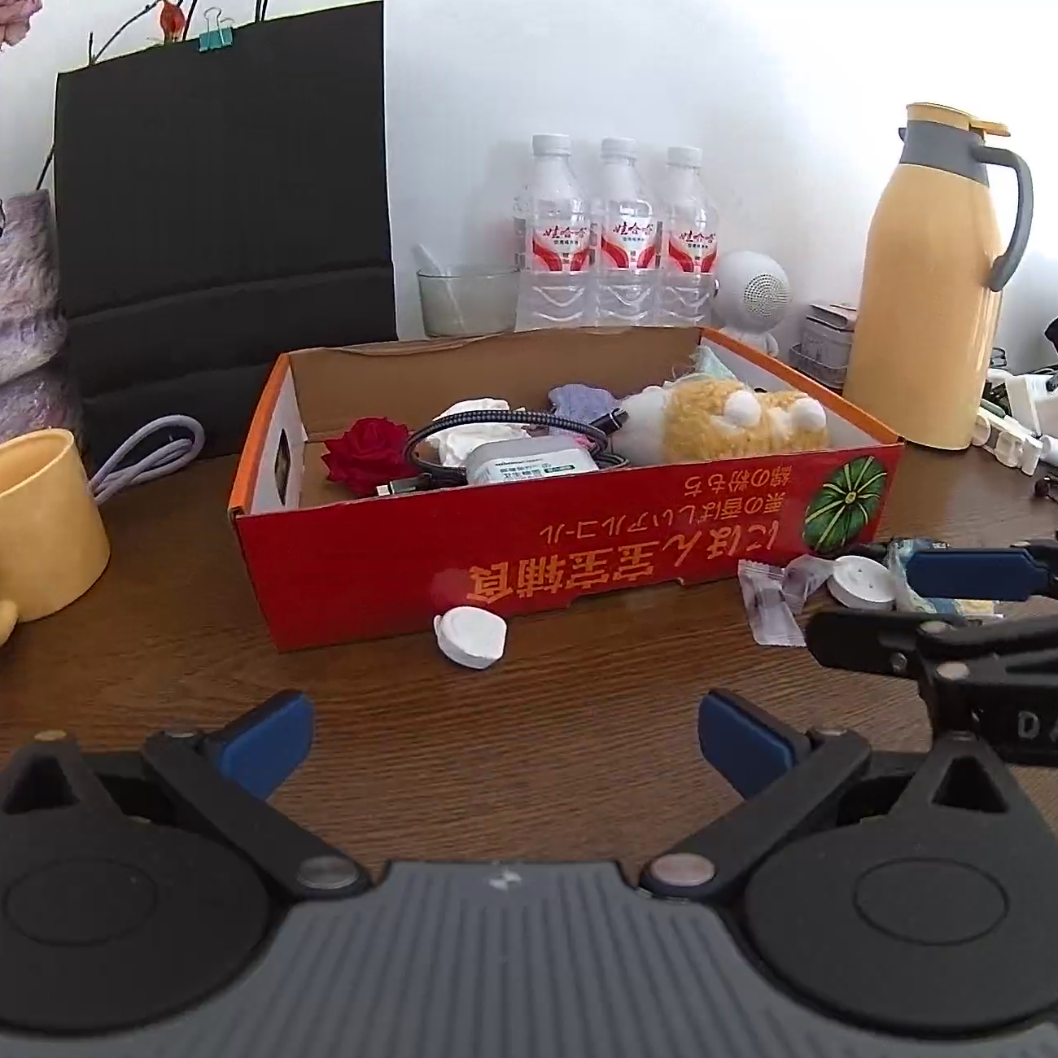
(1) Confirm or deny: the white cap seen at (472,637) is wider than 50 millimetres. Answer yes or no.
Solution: no
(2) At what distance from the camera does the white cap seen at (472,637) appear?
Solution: Estimated at 241 millimetres.
